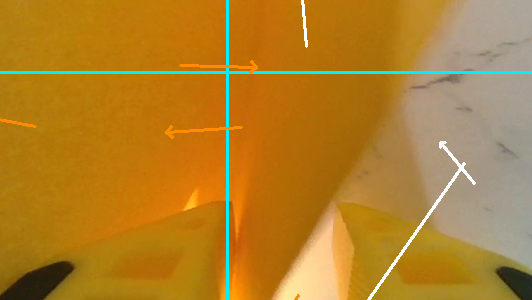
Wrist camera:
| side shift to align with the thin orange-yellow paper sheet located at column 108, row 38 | 0.035m left |
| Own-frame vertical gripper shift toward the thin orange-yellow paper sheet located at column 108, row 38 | up |
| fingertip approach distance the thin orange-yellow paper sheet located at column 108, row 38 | 0.005m |
